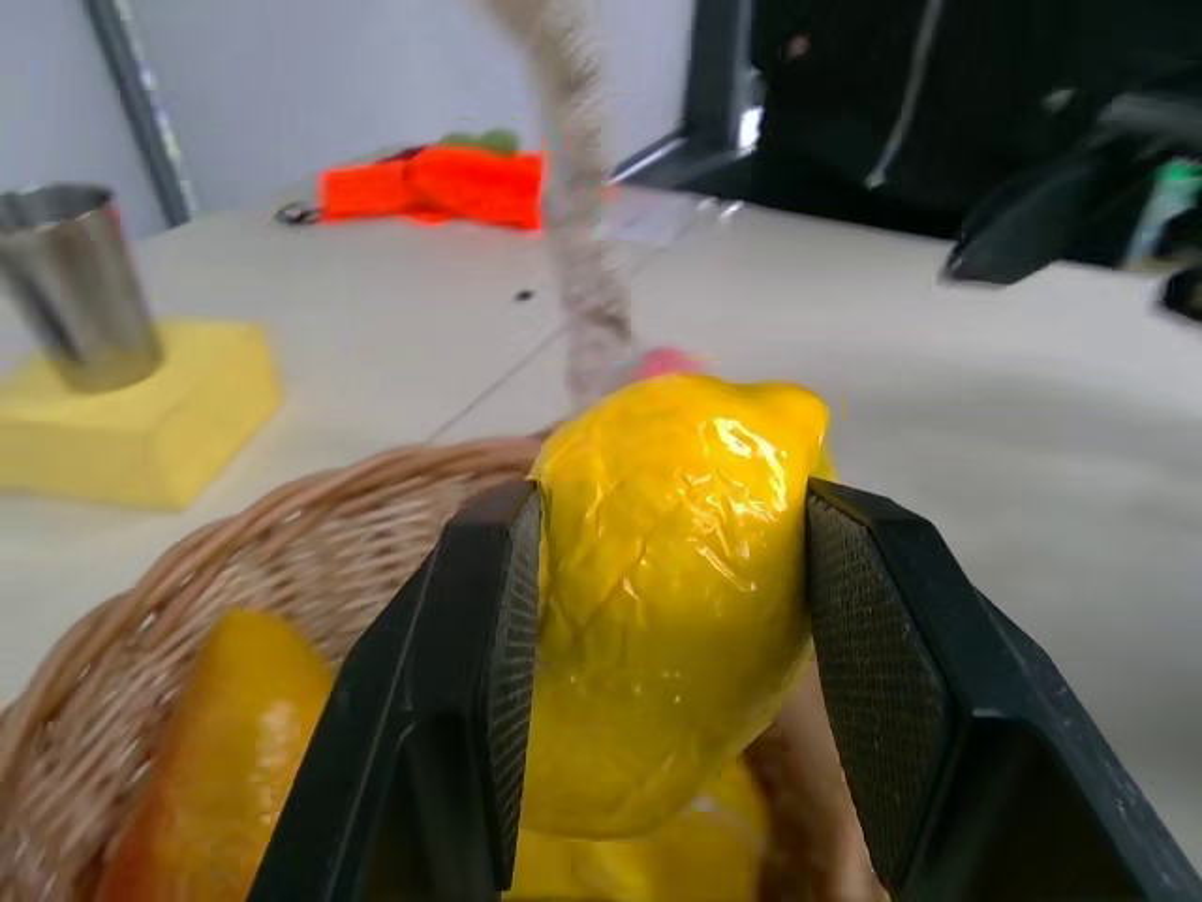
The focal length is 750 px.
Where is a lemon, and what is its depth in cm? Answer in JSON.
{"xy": [667, 594], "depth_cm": 9.3}
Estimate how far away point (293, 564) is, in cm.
22.8
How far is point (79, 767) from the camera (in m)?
0.175
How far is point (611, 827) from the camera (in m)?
0.100
